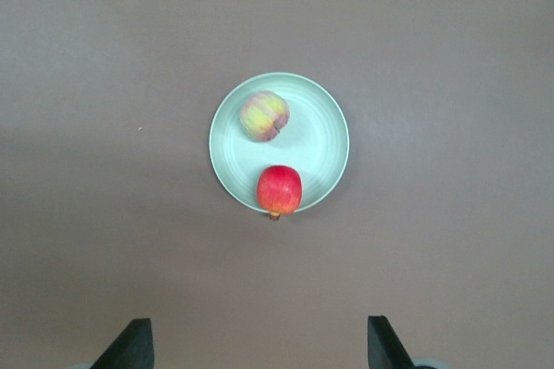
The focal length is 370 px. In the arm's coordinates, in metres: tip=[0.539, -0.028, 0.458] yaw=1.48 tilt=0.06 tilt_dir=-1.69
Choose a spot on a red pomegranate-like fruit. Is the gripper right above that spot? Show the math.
Red pomegranate-like fruit: at (279, 190)
Where the gripper would land: (289, 200)
Offset right in the picture: about -0.014 m
Offset up in the picture: about 0.017 m
Picture right, in the arm's axes = (cos(yaw), sin(yaw)) = (cos(1.48), sin(1.48)) = (0.091, 0.996)
Picture up, in the arm's axes = (-sin(yaw), cos(yaw)) = (-0.996, 0.091)
Move = offset right * picture right + offset up * picture up = -0.014 * (0.091, 0.996) + 0.017 * (-0.996, 0.091) = (-0.018, -0.012) m
Target = tip + move = (0.539, -0.028) + (-0.018, -0.012) = (0.521, -0.040) m
Length of the move = sqrt((-0.018)^2 + (-0.012)^2) = 0.022 m
Lined up (within 0.02 m)? 0.022 >= 0.02, so no
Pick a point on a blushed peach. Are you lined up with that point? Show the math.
Blushed peach: at (264, 115)
Where the gripper would land: (289, 200)
Offset right in the picture: about -0.035 m
Offset up in the picture: about 0.127 m
Picture right, in the arm's axes = (cos(yaw), sin(yaw)) = (cos(1.48), sin(1.48)) = (0.091, 0.996)
Picture up, in the arm's axes = (-sin(yaw), cos(yaw)) = (-0.996, 0.091)
Move = offset right * picture right + offset up * picture up = -0.035 * (0.091, 0.996) + 0.127 * (-0.996, 0.091) = (-0.130, -0.023) m
Target = tip + move = (0.539, -0.028) + (-0.130, -0.023) = (0.409, -0.051) m
Length of the move = sqrt((-0.130)^2 + (-0.023)^2) = 0.132 m
Lined up (within 0.02 m)? 0.132 >= 0.02, so no
